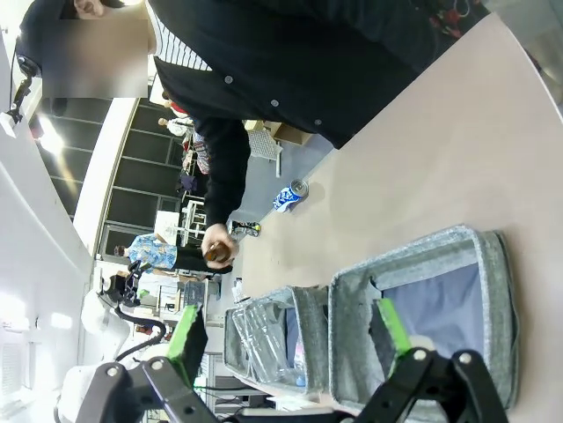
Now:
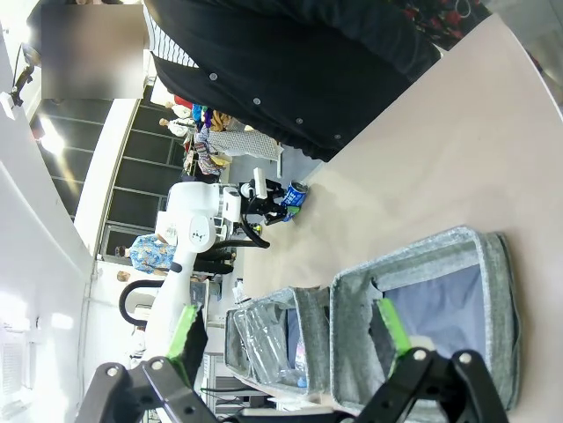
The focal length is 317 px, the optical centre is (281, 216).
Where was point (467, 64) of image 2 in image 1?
[465, 63]
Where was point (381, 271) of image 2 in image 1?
[380, 270]
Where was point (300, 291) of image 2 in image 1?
[299, 290]
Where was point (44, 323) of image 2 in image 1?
[43, 323]
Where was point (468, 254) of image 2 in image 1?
[466, 252]
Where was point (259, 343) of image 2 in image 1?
[258, 342]
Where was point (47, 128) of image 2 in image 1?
[47, 127]
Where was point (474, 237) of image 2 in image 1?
[472, 236]
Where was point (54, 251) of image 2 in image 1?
[54, 251]
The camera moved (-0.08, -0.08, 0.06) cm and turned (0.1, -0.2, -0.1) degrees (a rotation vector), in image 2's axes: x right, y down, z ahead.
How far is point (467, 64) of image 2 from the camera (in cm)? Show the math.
Match in image 1: (465, 63)
Lens distortion: too large to triangulate
Estimated depth ≈ 39.5 cm
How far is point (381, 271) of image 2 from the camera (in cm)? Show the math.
Match in image 1: (380, 270)
Lens distortion: small
Without the rotation = (380, 270) rotated by (-0.1, 0.2, 0.1) degrees = (381, 271)
Parallax in x = 381 - 381 = 0 px, too small to triangulate
Estimated depth ≈ 49.0 cm
